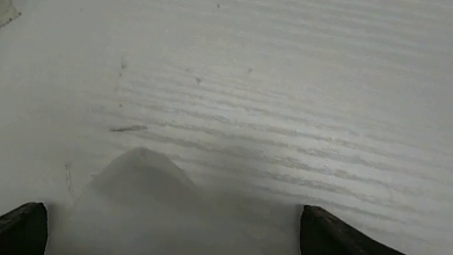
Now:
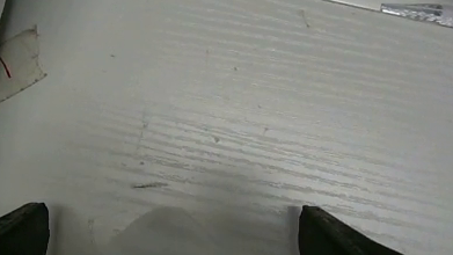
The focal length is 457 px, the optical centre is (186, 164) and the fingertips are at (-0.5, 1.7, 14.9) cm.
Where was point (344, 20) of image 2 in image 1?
out of view
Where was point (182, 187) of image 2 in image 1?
[162, 130]
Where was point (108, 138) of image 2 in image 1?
[85, 80]
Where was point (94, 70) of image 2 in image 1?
[70, 8]
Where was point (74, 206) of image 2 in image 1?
[51, 152]
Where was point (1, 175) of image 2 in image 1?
out of view
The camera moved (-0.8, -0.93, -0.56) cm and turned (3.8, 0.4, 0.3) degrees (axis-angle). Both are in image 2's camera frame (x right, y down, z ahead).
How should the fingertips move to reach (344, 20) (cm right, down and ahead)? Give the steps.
Same point in image 1: out of view, so can't triangulate
Estimated depth ≈ 16.4 cm
Right of the camera = (x - centre x) · depth / focal length = (344 - 186) · 16.4 / 457 = 5.7 cm
Down from the camera = (y - centre y) · depth / focal length = (20 - 164) · 16.4 / 457 = -5.2 cm
Offset = (right, down, depth) - fingertips = (5.7, -5.2, 16.4) - (-0.5, 1.7, 14.9) = (6.2, -6.9, 1.5) cm
If I closed now, would that point be between the fingertips? no
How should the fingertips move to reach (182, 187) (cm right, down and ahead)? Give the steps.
Same point in image 1: (162, 130)
Lens distortion: small
With the camera's turn undone = (162, 130) rotated by (-3.8, -0.4, -0.3) degrees = (159, 160)
Disparity in y = 160 - 187 = -27 px
Pixels from centre = 160 - 164 = -4 px
Depth = (focal length · move down - pixels from centre · move ahead) / disparity = (457 · (-0.93) - (-4) · (-0.56)) / (-27) = (-425.01 - 2.24) / (-27) = -427.25 / (-27) = 15.8 cm
Right of the camera = (x - centre x) · depth / focal length = (182 - 186) · 15.8 / 457 = -0.1 cm
Down from the camera = (y - centre y) · depth / focal length = (187 - 164) · 15.8 / 457 = 0.8 cm
Offset = (right, down, depth) - fingertips = (-0.1, 0.8, 15.8) - (-0.5, 1.7, 14.9) = (0.4, -0.9, 0.9) cm
If I closed now, would that point be between the fingertips? maybe
